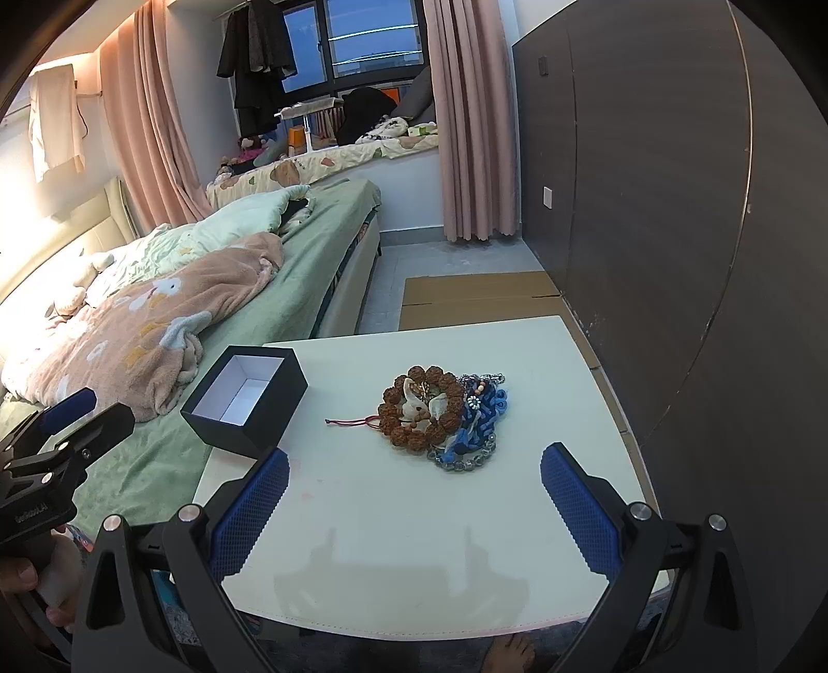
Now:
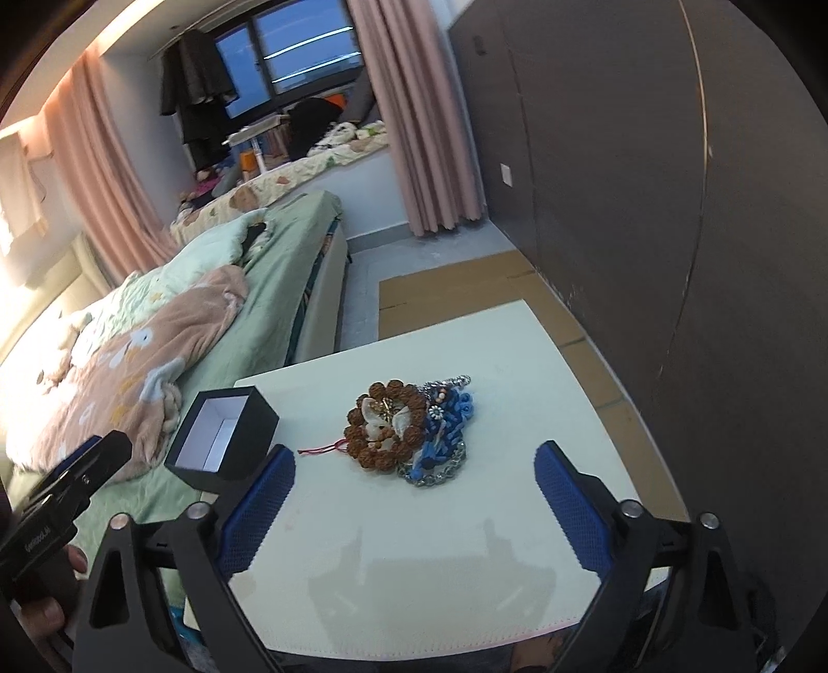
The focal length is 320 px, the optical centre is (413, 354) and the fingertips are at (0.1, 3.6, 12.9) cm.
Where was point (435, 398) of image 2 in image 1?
[474, 389]
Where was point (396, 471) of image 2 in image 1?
[426, 453]
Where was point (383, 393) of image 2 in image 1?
[423, 377]
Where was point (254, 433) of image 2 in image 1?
[283, 395]
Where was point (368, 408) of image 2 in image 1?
[408, 388]
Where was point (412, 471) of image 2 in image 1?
[444, 455]
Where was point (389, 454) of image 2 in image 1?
[423, 435]
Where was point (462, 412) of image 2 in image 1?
[496, 407]
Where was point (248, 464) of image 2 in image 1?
[271, 427]
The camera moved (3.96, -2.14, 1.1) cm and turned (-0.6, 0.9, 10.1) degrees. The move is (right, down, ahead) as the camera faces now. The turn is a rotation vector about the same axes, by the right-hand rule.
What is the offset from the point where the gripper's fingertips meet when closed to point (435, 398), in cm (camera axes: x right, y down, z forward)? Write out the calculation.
Match in image 1: (474, 389)
Lens distortion: small
Corrected for the turn = (474, 389) rotated by (0.6, -0.9, -10.1) degrees = (474, 375)
Shift in x = 474 − 435 = 39 px
Pixels from centre = 474 − 413 = 61 px
Depth = (focal length × move right − pixels from centre × move ahead) ÷ shift = (320 × 3.96 − 61 × 1.1) ÷ 39 = (1267.2 − 67.1) ÷ 39 = 1200.1 ÷ 39 = 30.8 cm
Right of the camera = (x − centre x) × depth ÷ focal length = (435 − 413) × 30.8 ÷ 320 = 2.1 cm
Down from the camera = (y − centre y) × depth ÷ focal length = (398 − 354) × 30.8 ÷ 320 = 4.2 cm
From the fingertips = (right, down, depth) − fingertips = (2.1, 4.2, 30.8) − (0.1, 3.6, 12.9) = (2.0, 0.6, 17.9) cm
Between the fingers? no
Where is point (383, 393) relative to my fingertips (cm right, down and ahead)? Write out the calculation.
Match in image 1: (423, 377)
Lens distortion: small
Corrected for the turn = (423, 377) rotated by (0.6, -0.9, -10.1) degrees = (422, 372)
Shift in x = 422 − 383 = 39 px
Pixels from centre = 422 − 413 = 9 px
Depth = (focal length × move right − pixels from centre × move ahead) ÷ shift = (320 × 3.96 − 9 × 1.1) ÷ 39 = (1267.2 − 9.9) ÷ 39 = 1257.3 ÷ 39 = 32.2 cm
Right of the camera = (x − centre x) × depth ÷ focal length = (383 − 413) × 32.2 ÷ 320 = -3.0 cm
Down from the camera = (y − centre y) × depth ÷ focal length = (393 − 354) × 32.2 ÷ 320 = 3.9 cm
From the fingertips = (right, down, depth) − fingertips = (-3.0, 3.9, 32.2) − (0.1, 3.6, 12.9) = (-3.1, 0.3, 19.3) cm
Between the fingers? no
